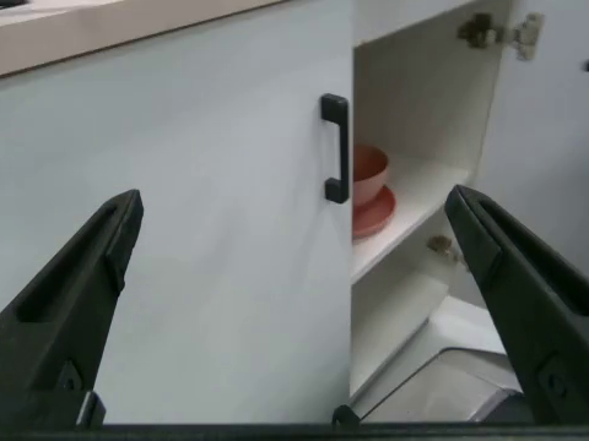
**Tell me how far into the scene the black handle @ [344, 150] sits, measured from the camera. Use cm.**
34

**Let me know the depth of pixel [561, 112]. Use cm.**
60

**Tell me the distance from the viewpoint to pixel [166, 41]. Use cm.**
20

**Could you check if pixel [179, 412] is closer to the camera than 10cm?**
no

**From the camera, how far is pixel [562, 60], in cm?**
57

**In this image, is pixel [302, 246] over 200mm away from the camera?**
yes

